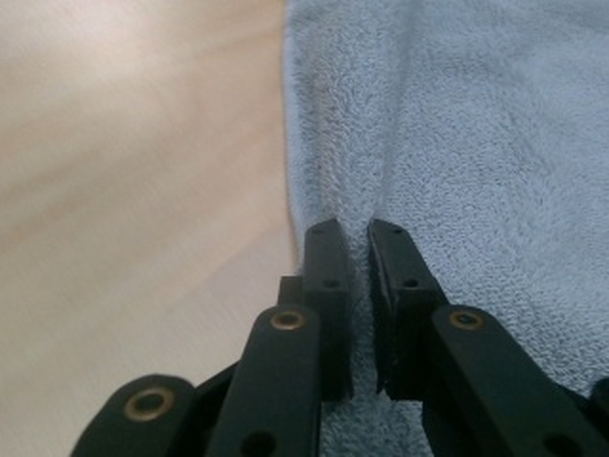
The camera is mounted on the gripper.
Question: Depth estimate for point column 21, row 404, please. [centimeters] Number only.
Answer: 9.4

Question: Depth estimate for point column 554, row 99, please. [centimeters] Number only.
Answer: 15.9

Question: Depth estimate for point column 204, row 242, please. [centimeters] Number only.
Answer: 11.9

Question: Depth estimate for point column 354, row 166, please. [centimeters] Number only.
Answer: 11.2

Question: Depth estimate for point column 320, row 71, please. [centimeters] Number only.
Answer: 14.0

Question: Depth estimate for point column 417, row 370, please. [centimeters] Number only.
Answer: 7.7

